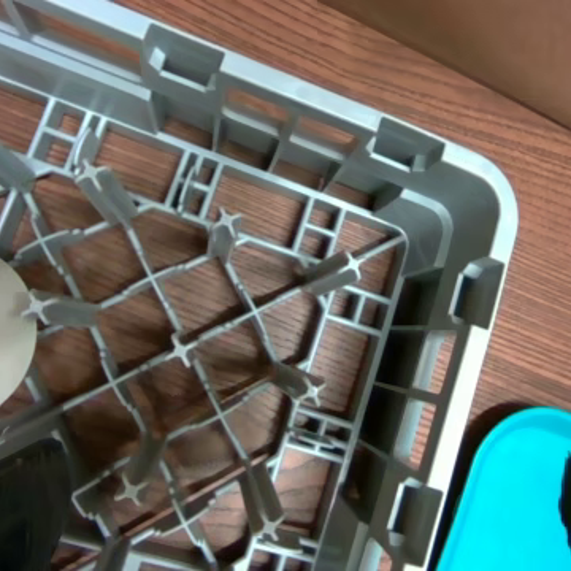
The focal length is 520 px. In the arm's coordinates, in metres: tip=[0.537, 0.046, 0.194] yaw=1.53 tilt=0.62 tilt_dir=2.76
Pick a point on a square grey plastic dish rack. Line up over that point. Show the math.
Square grey plastic dish rack: at (441, 213)
Where the gripper would land: (235, 389)
Gap right in the image ~ 0.094 m
Gap up in the image ~ 0.090 m
Image right, in the arm's axes = (cos(yaw), sin(yaw)) = (cos(1.53), sin(1.53)) = (0.041, 0.999)
Image up, in the arm's axes = (-sin(yaw), cos(yaw)) = (-0.999, 0.041)
Move = gap right * image right + gap up * image up = 0.094 * (0.041, 0.999) + 0.090 * (-0.999, 0.041) = (-0.086, 0.098) m
New position = tip + move = (0.537, 0.046) + (-0.086, 0.098) = (0.451, 0.144) m
Length of the move = sqrt((-0.086)**2 + 0.098**2) = 0.130 m
Lined up before moving (within 0.02 m)? 0.130 >= 0.02, so no
